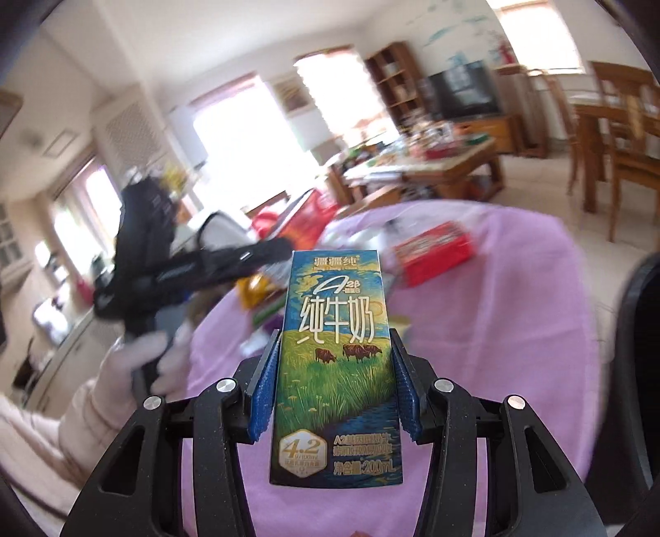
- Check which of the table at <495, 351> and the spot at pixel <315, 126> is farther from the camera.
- The spot at pixel <315, 126>.
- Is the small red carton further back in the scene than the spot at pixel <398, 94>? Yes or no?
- No.
